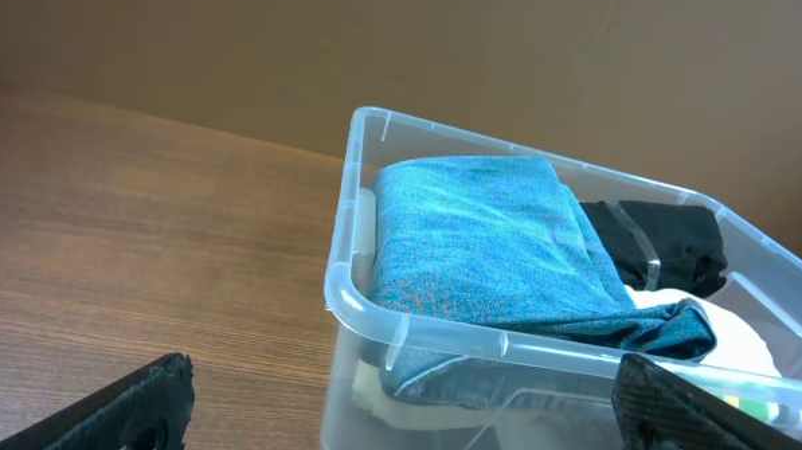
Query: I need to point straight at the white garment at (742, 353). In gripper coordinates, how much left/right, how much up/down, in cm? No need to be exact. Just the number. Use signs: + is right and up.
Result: [+24, -15]
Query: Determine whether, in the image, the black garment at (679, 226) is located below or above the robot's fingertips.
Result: Above
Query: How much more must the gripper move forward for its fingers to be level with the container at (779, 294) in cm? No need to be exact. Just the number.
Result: 23
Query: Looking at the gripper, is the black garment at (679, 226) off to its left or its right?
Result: right
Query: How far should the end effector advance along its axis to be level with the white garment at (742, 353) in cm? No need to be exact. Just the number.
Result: 17
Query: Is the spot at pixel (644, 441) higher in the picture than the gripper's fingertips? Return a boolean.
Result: False
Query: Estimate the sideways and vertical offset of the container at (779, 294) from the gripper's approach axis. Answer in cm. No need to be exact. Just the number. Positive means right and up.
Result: [+31, -14]
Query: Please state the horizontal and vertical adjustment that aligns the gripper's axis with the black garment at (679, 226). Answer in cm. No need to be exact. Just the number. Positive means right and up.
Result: [+25, -11]
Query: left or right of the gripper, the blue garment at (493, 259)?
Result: right
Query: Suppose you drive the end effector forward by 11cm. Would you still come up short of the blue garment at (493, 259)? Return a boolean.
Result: True
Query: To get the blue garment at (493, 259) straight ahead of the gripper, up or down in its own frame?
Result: down
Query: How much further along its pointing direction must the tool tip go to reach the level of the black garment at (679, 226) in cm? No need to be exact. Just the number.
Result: 28
